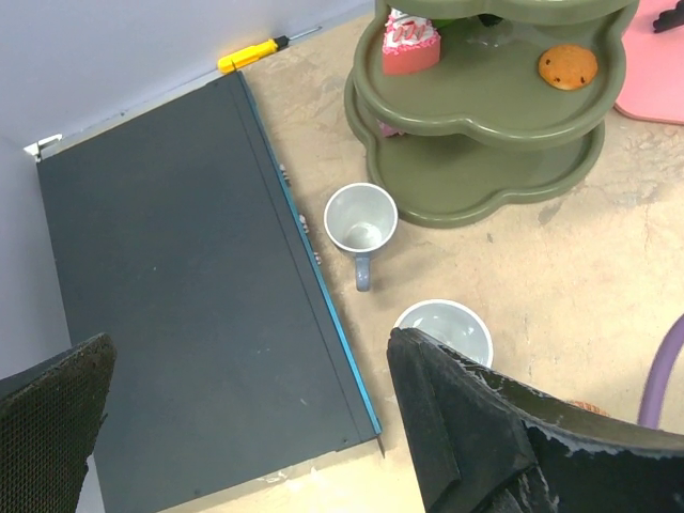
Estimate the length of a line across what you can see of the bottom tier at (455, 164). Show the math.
Real size ≈ 21.9 cm
Edges: (366, 148), (573, 185)
Size in pixels = √((573 − 366)² + (185 − 148)²) = 210 px
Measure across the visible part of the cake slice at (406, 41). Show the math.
Real size ≈ 4.5 cm
Edges: (384, 41), (439, 41)
Size in pixels = 439 − 384 = 55 px
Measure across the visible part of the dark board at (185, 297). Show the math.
Real size ≈ 43.3 cm
Edges: (127, 123), (247, 480)
Size in pixels = √((247 − 127)² + (480 − 123)²) = 377 px
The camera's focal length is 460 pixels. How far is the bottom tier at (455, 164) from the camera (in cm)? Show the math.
Distance from the camera = focal length × real size ÷ size in pixels = 460 × 21.9 ÷ 210 = 48.0 cm
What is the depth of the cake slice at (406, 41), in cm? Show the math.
Distance from the camera = focal length × real size ÷ size in pixels = 460 × 4.5 ÷ 55 = 37.6 cm
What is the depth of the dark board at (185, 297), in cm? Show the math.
Distance from the camera = focal length × real size ÷ size in pixels = 460 × 43.3 ÷ 377 = 52.8 cm
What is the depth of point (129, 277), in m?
0.518
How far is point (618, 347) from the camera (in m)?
0.438
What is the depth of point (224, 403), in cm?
46.2
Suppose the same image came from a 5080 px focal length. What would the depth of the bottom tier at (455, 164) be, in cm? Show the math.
Distance from the camera = focal length × real size ÷ size in pixels = 5080 × 21.9 ÷ 210 = 529.8 cm
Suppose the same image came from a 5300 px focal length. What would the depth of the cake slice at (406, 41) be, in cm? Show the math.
Distance from the camera = focal length × real size ÷ size in pixels = 5300 × 4.5 ÷ 55 = 433.6 cm
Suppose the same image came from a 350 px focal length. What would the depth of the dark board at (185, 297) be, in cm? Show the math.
Distance from the camera = focal length × real size ÷ size in pixels = 350 × 43.3 ÷ 377 = 40.2 cm
